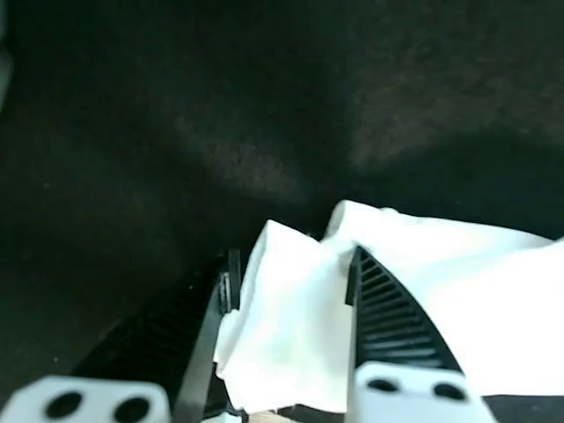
**Question:** Please tell me the depth of the spot at pixel (366, 300) as seen from the camera. Measure in centimetres. Reply in plain English.
**Answer:** I'd estimate 10.7cm.

**Question:** the spot at pixel (219, 193) further than 12cm from cam
Return a boolean.
**Answer:** True

**Question:** Give the depth of the spot at pixel (486, 213) relative to the camera. Measure in centimetres. Reply in plain English.
**Answer:** That's 15.0cm.

**Question:** Is the spot at pixel (396, 134) more remote from the camera than the spot at pixel (103, 368)? Return a boolean.
**Answer:** True

**Question:** Tell me if the spot at pixel (494, 70) is nearer to the camera than 30cm. Return a boolean.
**Answer:** True

